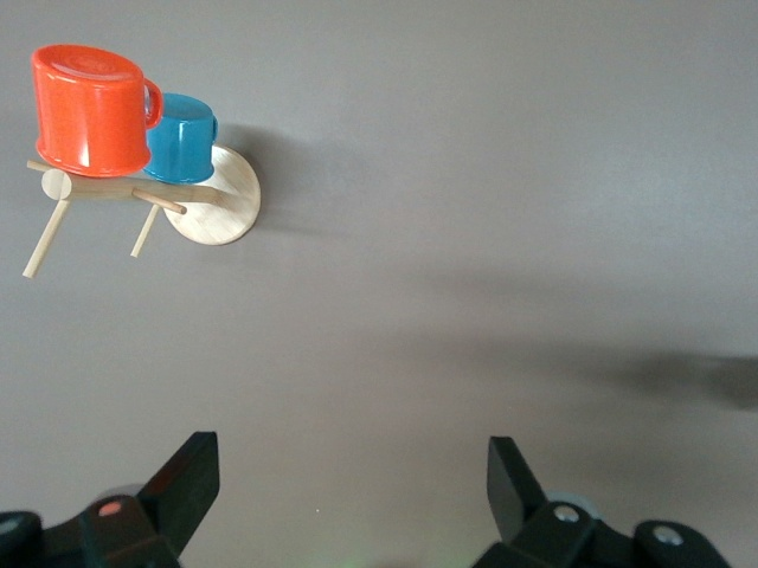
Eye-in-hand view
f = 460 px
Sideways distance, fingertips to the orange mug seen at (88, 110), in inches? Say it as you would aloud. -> left: eight inches
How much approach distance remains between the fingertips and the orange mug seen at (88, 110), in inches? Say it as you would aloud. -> six inches
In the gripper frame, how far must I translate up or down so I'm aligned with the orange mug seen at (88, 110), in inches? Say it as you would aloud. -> up: seven inches
